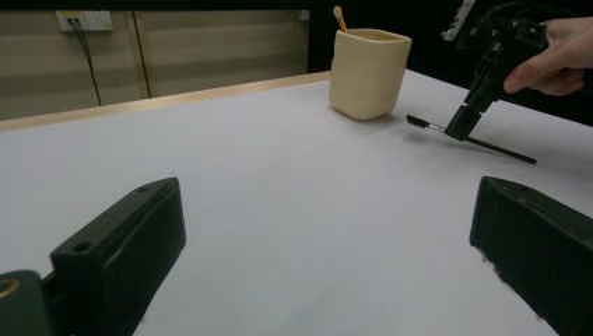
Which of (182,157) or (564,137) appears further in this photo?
(564,137)

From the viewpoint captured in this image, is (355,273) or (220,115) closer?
(355,273)

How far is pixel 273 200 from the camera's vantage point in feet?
0.907

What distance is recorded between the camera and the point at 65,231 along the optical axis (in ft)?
0.750

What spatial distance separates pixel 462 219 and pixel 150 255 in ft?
0.903

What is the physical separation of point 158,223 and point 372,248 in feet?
0.636

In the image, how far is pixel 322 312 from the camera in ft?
0.622

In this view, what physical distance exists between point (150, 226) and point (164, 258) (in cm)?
1.1

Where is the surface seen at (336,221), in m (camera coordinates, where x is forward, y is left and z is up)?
(0.260, -0.034, -0.045)

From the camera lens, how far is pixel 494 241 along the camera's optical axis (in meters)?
0.085

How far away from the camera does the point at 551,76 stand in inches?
12.40

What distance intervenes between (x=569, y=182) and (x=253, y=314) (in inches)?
14.64

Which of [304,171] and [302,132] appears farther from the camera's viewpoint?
[302,132]

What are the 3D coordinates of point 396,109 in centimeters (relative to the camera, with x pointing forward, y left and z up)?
(48.5, -15.9, 9.4)

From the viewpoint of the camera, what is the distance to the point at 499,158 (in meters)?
0.373

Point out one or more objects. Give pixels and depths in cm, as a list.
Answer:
- cup (369, 72): 39.1 cm

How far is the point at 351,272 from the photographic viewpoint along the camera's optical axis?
217mm

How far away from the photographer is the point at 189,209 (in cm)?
25.9
